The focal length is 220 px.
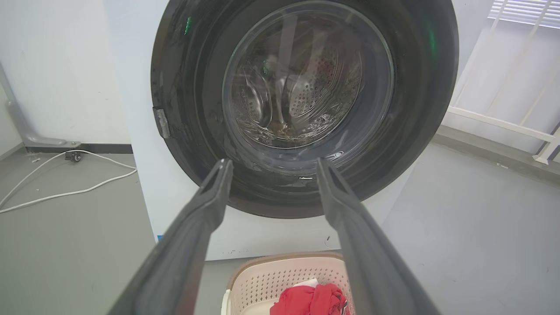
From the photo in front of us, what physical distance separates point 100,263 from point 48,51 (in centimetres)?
80.7

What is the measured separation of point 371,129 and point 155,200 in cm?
47.2

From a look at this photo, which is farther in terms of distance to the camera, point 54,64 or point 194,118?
point 54,64

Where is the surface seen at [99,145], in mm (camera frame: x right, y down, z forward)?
(-856, -24, 994)

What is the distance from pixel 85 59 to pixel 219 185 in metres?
1.08

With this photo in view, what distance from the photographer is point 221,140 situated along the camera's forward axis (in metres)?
0.39

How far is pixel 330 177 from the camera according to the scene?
89mm

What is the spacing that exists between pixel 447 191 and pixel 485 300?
0.56 m

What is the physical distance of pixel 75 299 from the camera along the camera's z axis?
0.49m

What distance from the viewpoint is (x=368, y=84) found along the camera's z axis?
1.347 ft

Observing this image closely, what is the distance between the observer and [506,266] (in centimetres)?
70.7

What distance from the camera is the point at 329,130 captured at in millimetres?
477

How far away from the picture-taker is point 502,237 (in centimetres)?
82.6

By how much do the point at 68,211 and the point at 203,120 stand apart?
75.2 centimetres

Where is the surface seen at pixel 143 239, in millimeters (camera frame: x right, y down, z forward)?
(-424, 277, 657)

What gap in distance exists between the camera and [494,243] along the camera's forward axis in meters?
0.80

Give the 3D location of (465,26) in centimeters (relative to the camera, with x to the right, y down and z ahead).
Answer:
(33.6, -22.4, 36.3)

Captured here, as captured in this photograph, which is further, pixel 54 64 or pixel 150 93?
pixel 54 64

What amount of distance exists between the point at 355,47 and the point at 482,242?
0.96 m

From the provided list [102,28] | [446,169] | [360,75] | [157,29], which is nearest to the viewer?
[157,29]

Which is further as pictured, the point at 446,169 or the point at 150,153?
the point at 446,169

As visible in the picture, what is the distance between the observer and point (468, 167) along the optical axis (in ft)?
4.20

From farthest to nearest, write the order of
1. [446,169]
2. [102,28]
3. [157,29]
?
[446,169] > [102,28] > [157,29]
